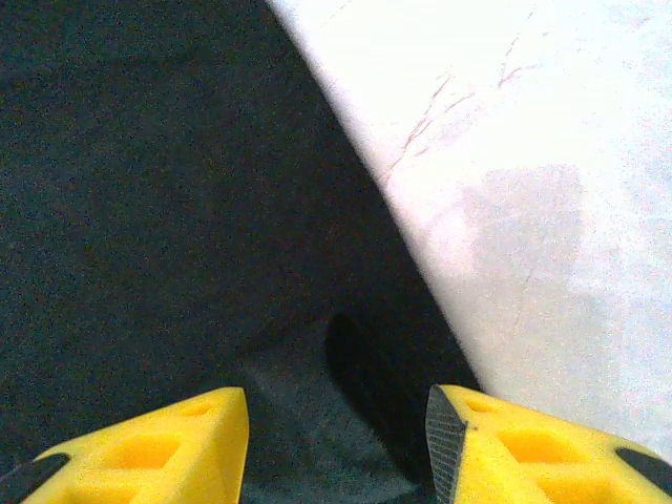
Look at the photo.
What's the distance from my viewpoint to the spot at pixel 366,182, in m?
Estimated at 0.119 m.
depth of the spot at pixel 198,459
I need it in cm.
I'd say 6.4 cm.
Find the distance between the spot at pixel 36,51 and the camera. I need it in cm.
I'd estimate 16.7 cm.
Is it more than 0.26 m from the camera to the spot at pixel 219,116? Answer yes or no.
no
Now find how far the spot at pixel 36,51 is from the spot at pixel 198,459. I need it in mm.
About 184 mm.
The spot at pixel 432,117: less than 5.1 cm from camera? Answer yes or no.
no
